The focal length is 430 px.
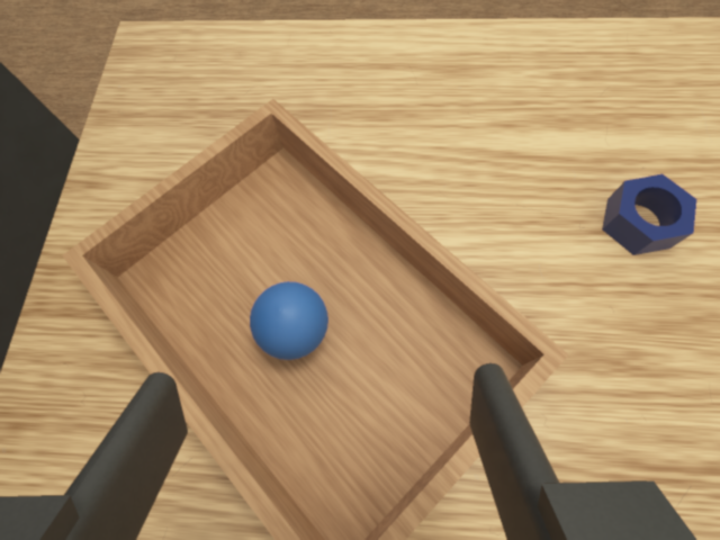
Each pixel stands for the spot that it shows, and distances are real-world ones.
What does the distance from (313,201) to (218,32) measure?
0.564 feet

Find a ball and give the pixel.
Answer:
(288,321)

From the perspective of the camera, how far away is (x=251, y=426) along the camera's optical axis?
22.3cm

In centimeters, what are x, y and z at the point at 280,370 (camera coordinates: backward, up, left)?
(-23.3, -5.4, 4.3)

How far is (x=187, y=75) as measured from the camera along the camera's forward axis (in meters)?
0.32

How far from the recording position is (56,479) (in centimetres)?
22.1

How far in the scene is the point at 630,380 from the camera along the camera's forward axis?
0.23 metres

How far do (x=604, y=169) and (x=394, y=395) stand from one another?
193 mm

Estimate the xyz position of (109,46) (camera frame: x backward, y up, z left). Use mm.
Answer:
(-1643, 849, 952)

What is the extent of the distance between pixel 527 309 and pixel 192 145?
9.38 inches

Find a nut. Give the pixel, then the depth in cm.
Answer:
(659, 204), 25.1 cm

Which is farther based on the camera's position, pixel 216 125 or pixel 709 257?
pixel 216 125

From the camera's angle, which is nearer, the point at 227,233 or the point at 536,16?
the point at 227,233

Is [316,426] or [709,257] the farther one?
[709,257]

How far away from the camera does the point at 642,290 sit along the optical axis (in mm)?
242

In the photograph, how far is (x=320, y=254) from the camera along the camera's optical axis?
0.26 m

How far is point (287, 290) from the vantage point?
0.688 ft

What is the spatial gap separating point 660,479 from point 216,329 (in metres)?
0.24

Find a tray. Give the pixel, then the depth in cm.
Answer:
(372,361), 23.2 cm

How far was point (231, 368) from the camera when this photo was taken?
0.769ft
